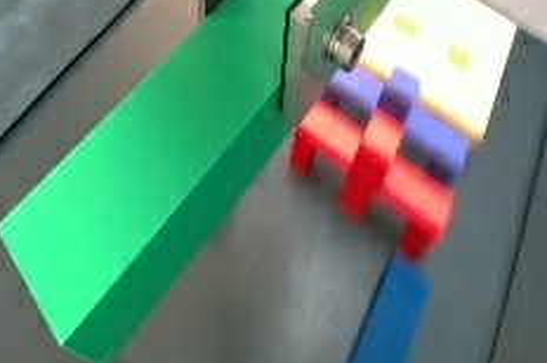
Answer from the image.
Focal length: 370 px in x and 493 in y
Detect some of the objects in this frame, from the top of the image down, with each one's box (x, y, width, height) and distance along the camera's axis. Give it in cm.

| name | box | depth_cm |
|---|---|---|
| purple plastic block | [323, 66, 59, 50] | 39.6 |
| blue rectangular block | [323, 66, 146, 120] | 36.4 |
| purple plastic block | [380, 68, 40, 55] | 35.5 |
| red plastic block | [290, 101, 73, 73] | 37.6 |
| purple plastic block | [406, 104, 63, 82] | 36.4 |
| red plastic block | [337, 108, 66, 111] | 33.5 |
| red plastic block | [380, 156, 73, 103] | 34.3 |

